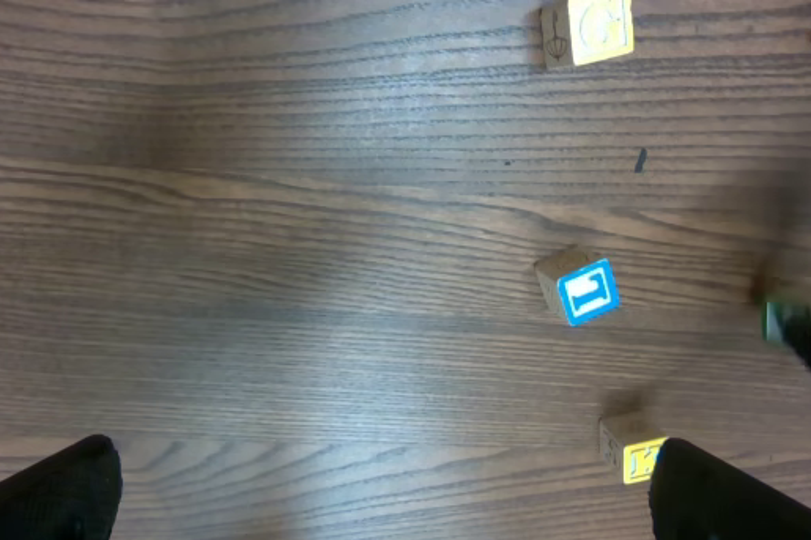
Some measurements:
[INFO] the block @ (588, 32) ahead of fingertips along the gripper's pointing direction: 190 mm
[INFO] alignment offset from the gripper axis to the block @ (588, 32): right: 97 mm / up: 74 mm
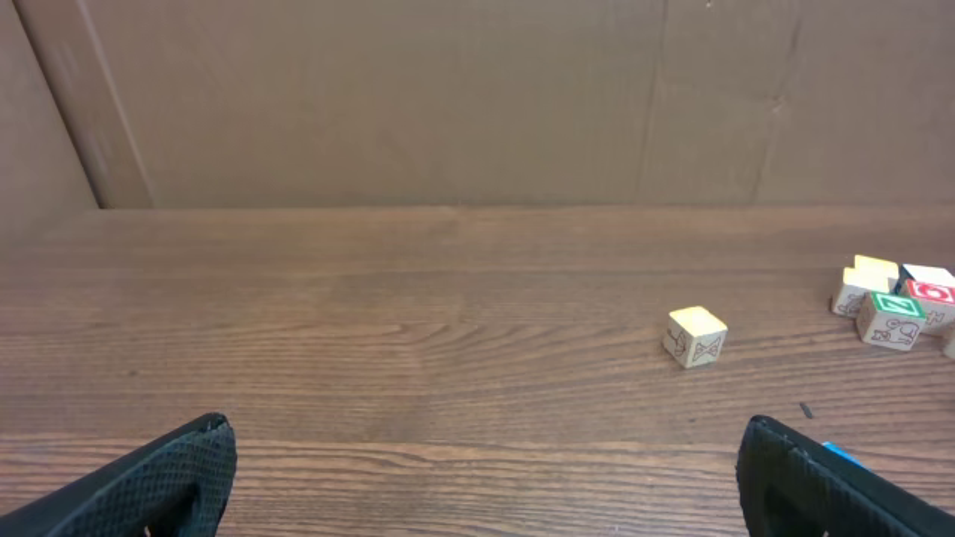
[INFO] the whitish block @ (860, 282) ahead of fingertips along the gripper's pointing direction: 265 mm
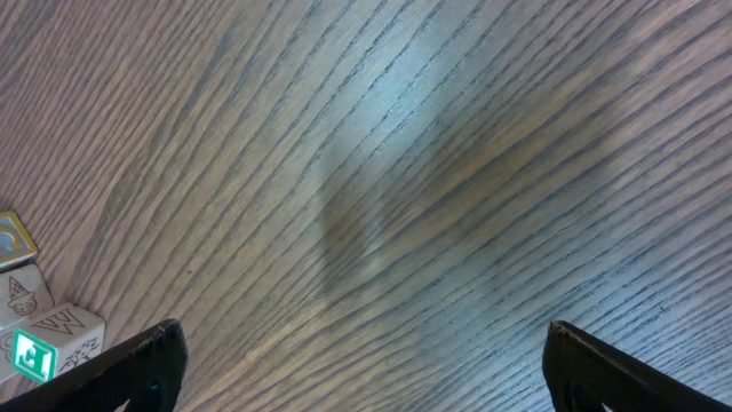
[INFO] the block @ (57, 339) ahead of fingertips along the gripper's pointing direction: 86 mm
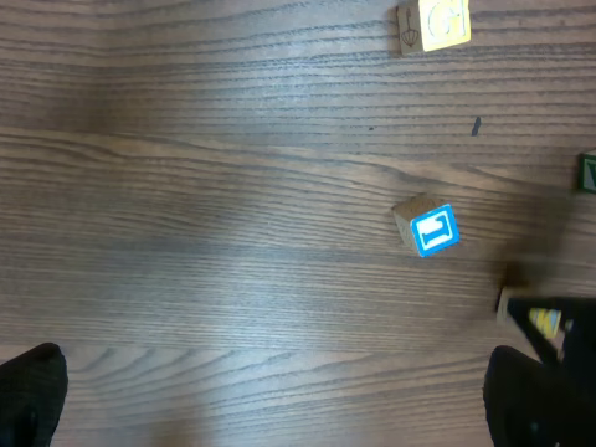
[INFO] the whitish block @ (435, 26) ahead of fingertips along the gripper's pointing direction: 190 mm
